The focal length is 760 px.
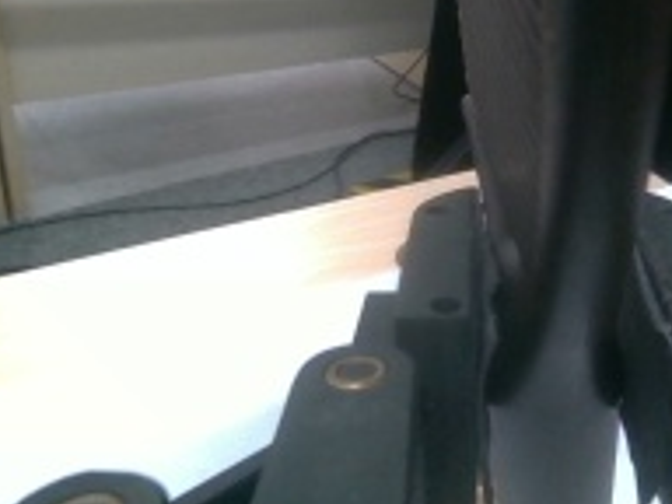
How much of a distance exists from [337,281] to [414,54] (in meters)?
1.749

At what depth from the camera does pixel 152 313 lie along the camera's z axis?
1.367ft

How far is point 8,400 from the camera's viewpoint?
0.347m

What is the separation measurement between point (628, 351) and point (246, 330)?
0.319 metres

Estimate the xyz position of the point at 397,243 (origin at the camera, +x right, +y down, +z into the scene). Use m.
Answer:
(0.041, -0.006, 0.491)

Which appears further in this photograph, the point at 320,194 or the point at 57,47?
the point at 320,194

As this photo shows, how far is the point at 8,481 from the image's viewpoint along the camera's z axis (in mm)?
315

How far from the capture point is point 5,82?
1386 mm

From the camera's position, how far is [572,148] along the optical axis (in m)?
0.060

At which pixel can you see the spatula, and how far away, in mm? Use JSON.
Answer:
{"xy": [572, 50], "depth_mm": 54}

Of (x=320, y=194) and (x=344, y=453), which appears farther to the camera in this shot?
(x=320, y=194)

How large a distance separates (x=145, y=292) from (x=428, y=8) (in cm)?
149.8

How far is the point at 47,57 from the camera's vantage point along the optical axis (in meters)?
1.400

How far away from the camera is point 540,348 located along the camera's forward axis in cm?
7.8

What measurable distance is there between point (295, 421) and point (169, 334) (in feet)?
1.078

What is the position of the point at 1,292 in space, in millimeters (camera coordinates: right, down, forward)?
(-168, 20, 427)

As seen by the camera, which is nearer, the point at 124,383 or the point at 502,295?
the point at 502,295

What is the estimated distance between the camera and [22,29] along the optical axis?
1.353 metres
